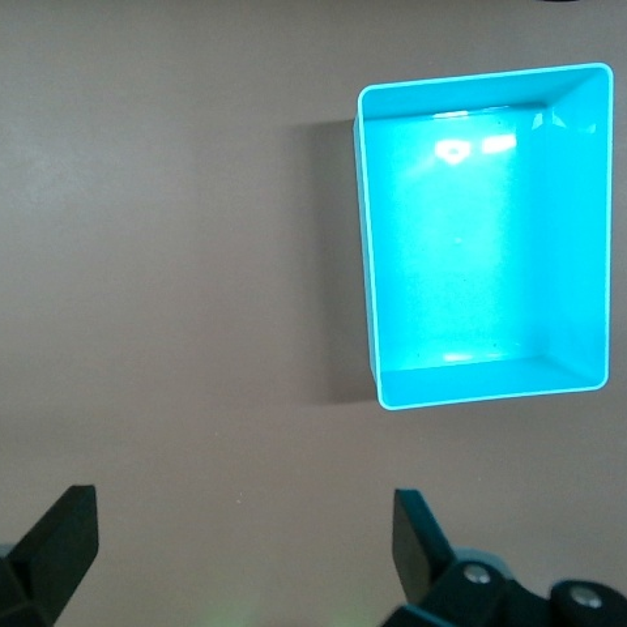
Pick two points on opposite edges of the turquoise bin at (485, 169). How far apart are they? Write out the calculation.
Real span ≈ 32.2 cm
Opposite edges: (481, 75), (504, 397)
Apparent span = √((504 − 481)² + (397 − 75)²) = 323 px
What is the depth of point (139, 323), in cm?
61.1
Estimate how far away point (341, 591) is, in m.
0.678
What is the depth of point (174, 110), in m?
0.568
